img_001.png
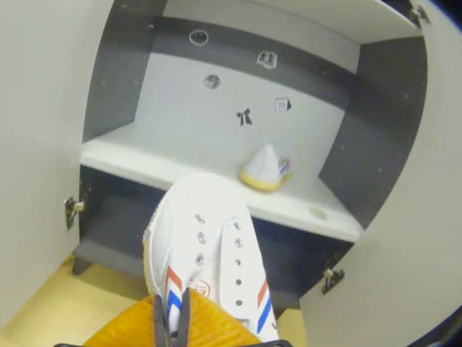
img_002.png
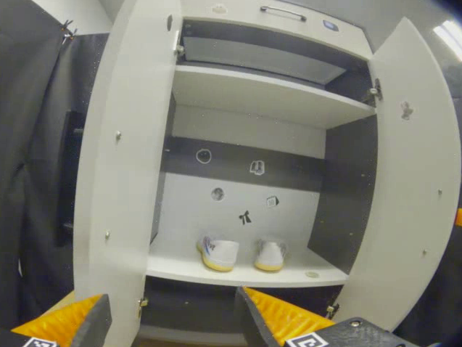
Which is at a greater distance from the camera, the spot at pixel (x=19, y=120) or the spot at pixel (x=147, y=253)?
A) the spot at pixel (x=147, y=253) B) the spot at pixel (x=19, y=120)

B

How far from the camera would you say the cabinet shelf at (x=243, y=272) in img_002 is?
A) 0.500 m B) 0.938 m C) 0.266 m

A

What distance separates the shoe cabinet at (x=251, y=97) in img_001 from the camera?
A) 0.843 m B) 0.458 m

B

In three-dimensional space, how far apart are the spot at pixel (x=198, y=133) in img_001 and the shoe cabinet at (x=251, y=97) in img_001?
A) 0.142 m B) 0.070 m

A

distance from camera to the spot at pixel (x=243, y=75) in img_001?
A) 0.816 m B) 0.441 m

B

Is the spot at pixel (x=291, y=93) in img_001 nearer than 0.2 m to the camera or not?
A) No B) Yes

A

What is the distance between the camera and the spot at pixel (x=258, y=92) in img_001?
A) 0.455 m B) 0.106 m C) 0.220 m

A

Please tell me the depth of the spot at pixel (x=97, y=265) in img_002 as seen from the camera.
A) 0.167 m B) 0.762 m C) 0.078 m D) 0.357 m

A

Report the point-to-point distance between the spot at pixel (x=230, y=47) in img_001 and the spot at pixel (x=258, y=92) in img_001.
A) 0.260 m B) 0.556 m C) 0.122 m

C

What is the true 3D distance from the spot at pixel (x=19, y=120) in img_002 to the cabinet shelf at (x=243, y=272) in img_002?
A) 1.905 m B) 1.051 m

B

